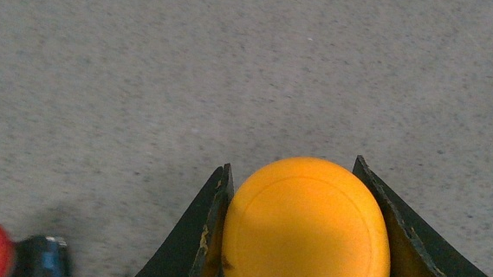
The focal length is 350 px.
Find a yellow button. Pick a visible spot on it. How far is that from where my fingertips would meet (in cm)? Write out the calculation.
Where the fingertips would meet: at (290, 163), depth ~ 10.2 cm
Yellow button: at (306, 240), depth ~ 7.2 cm
Forward = object depth - fingertip depth = 7.2 - 10.2 = -3.0 cm
Right of the fingertips ~ 0.0 cm
Down from the fingertips ~ 1.1 cm
Distance = sqrt(forward**2 + right**2 + down**2) = sqrt((-3.0)**2 + 0.0**2 + 1.1**2) = 3.2 cm
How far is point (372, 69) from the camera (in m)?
0.308
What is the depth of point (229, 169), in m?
0.094
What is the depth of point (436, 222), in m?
0.237
